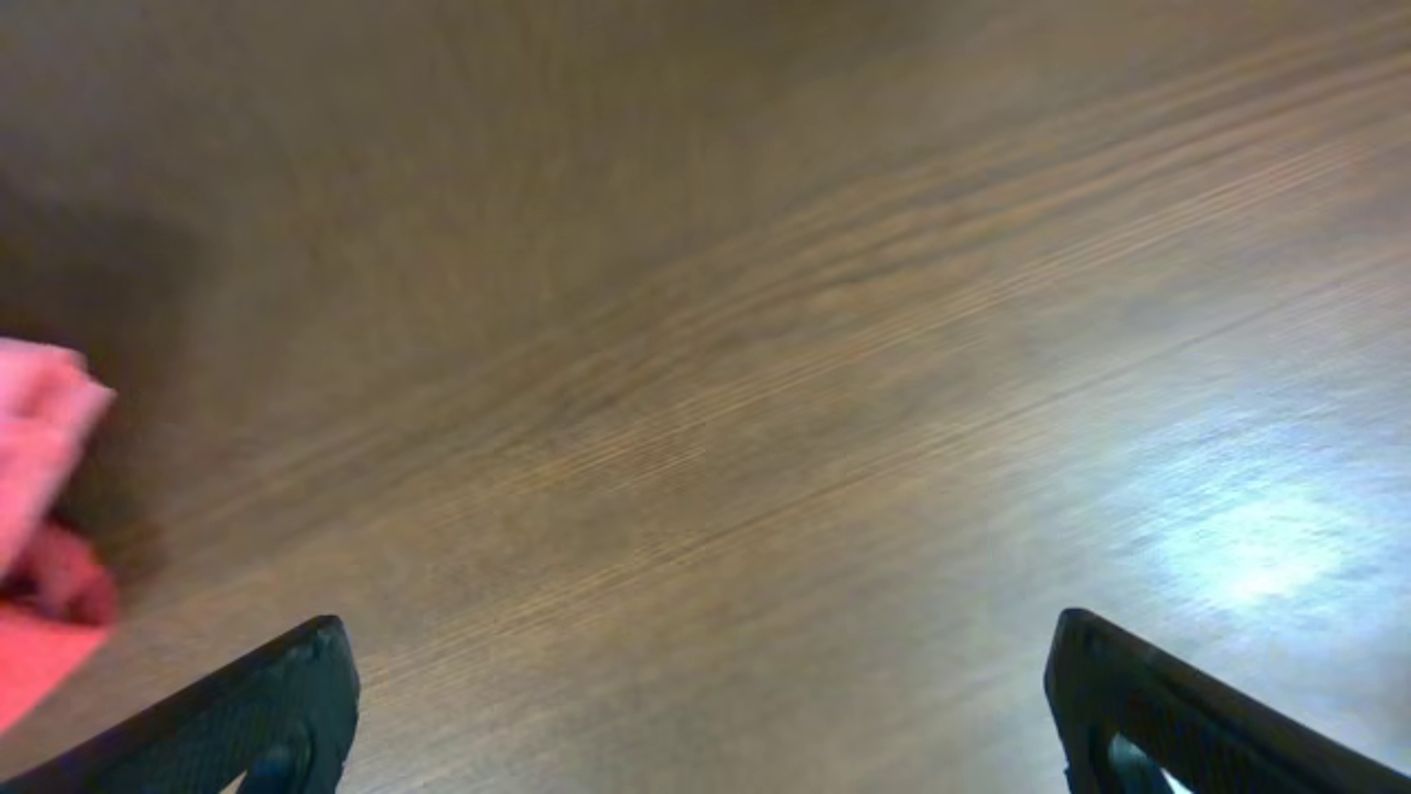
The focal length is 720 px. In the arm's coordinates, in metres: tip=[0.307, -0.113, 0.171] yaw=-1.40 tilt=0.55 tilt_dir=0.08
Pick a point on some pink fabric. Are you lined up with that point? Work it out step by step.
Pink fabric: pixel (56, 583)
Spot straight below the gripper: (678, 530)
Offset right in the image ~ -0.204 m
Offset up in the image ~ -0.016 m
Image right, in the arm's axes = (cos(yaw), sin(yaw)) = (cos(-1.40), sin(-1.40)) = (0.170, -0.985)
Image up, in the arm's axes = (-sin(yaw), cos(yaw)) = (0.985, 0.170)
Move = offset right * image right + offset up * image up = -0.204 * (0.170, -0.985) + (-0.016) * (0.985, 0.170) = (-0.050, 0.198) m
Target = tip + move = (0.307, -0.113) + (-0.050, 0.198) = (0.257, 0.085) m
Length of the move = sqrt((-0.050)**2 + 0.198**2) = 0.204 m
Lined up (within 0.02 m)? 0.204 >= 0.02, so no
